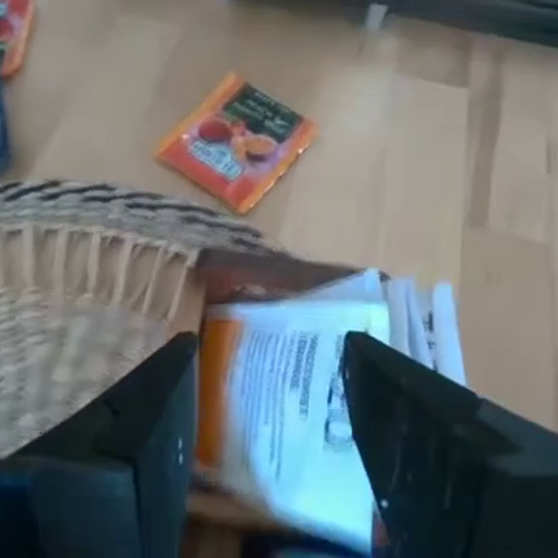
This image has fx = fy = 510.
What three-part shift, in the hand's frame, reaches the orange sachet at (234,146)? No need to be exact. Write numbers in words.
One millimetre left, twenty-seven millimetres up, one hundred ninety-five millimetres forward.
